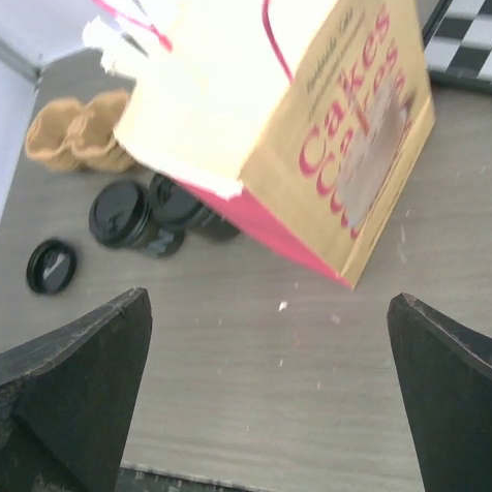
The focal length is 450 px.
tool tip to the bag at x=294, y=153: 15 cm
